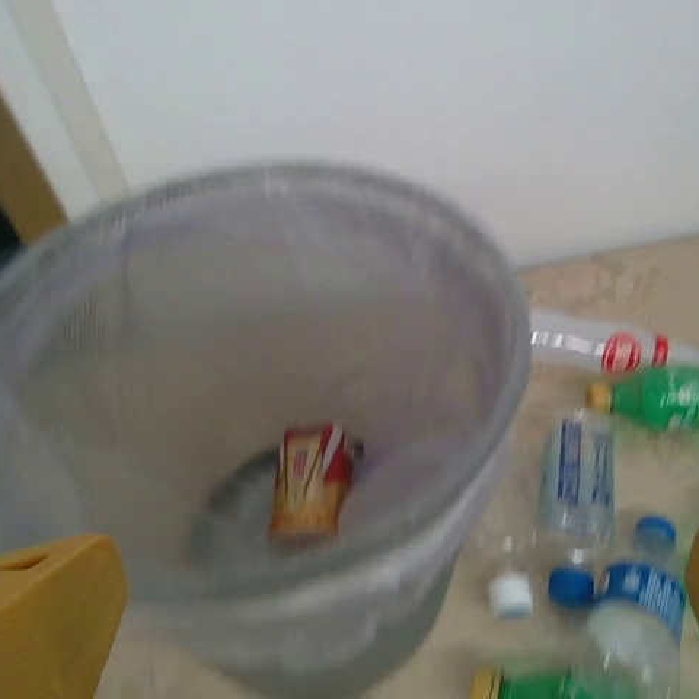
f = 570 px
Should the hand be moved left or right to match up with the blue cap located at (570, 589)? Right.
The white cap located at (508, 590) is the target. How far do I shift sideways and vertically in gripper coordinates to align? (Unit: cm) 7.9 cm right and 26.2 cm down.
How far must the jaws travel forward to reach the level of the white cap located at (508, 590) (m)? 0.218 m.
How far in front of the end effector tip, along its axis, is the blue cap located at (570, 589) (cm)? 22.1 cm.
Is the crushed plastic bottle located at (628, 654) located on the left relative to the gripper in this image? No.
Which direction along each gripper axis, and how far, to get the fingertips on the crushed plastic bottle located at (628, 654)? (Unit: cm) 14.8 cm right, 26.3 cm down and 16.8 cm forward.
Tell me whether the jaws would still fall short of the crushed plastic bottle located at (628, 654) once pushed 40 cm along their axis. No.
